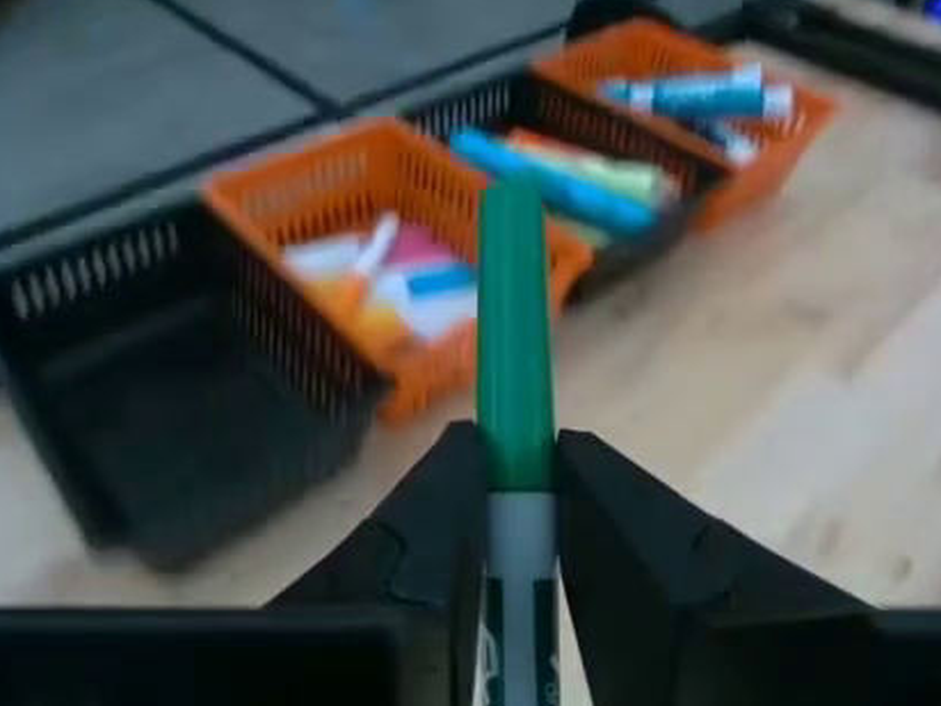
Would it be incorrect to say the green marker at (512, 341) sits farther from the lens than the blue marker at (574, 197)?
Answer:
Yes
Gust hitting the black bin at (192, 394) on its outward-facing side: would it move right or left in the photo?
Answer:
Right
